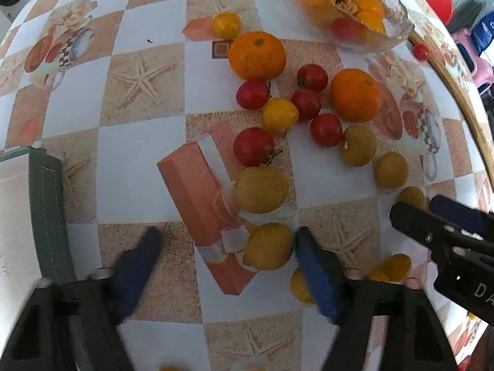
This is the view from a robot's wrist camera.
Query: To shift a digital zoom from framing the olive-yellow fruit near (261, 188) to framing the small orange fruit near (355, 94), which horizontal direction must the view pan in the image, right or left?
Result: Right.
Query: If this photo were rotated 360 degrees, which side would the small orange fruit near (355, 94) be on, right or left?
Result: Right.
